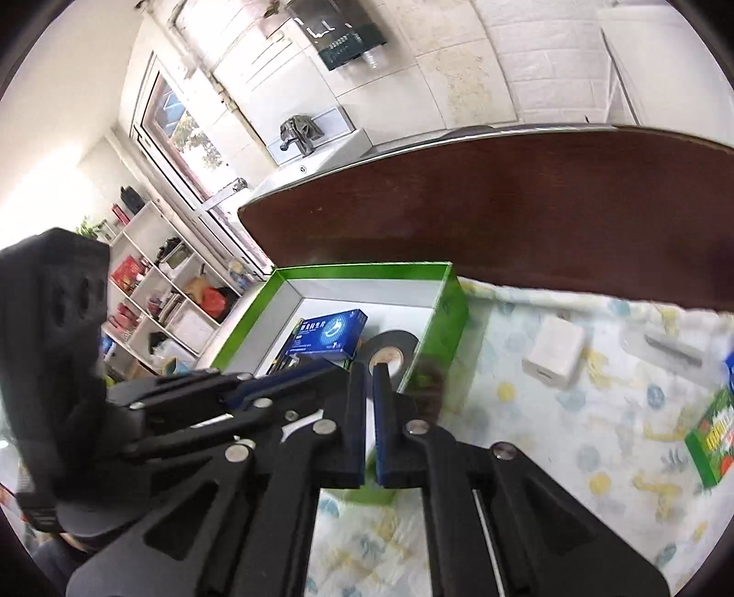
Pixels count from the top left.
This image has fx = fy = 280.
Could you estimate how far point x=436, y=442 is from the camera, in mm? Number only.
71
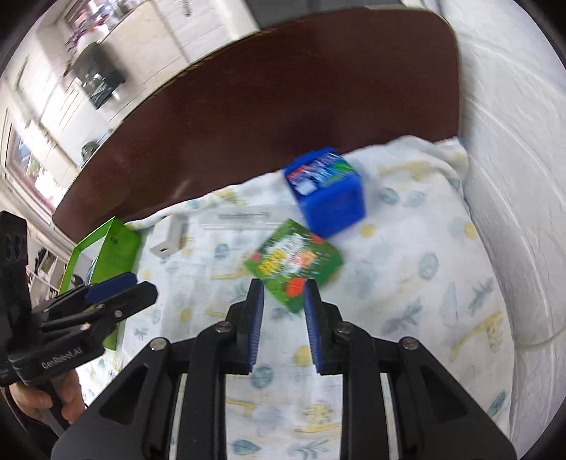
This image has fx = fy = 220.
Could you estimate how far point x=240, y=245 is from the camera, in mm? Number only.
216
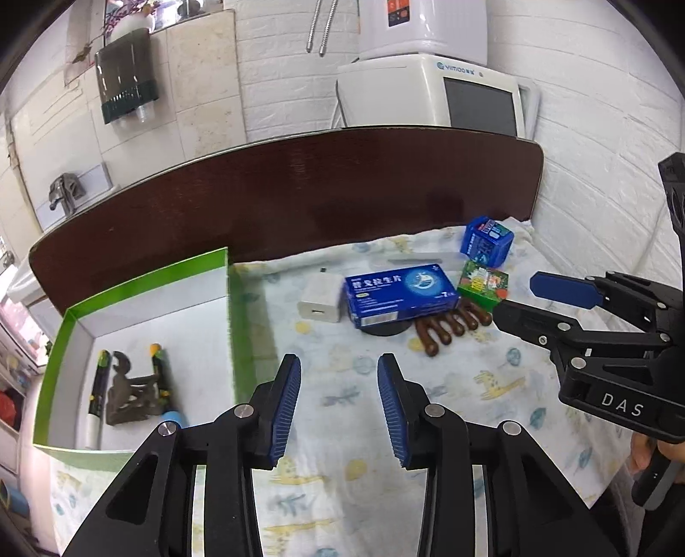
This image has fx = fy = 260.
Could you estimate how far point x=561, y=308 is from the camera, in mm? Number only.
260
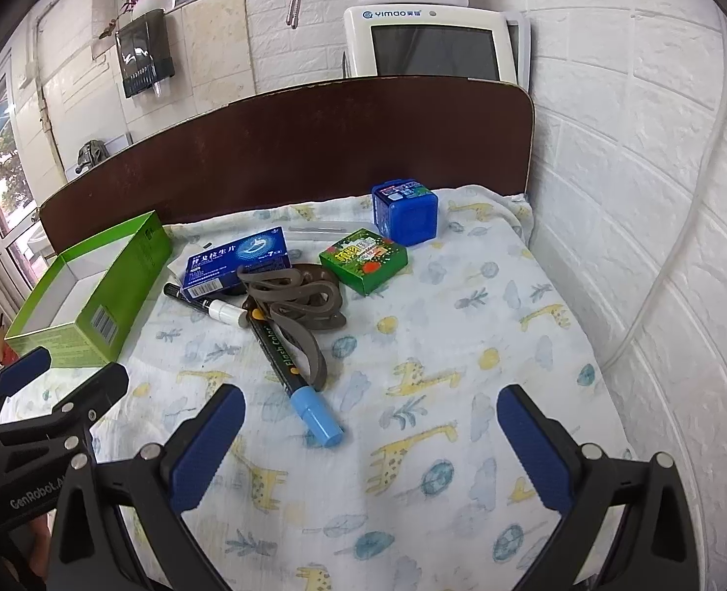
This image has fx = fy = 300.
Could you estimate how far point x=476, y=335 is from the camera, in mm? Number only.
219
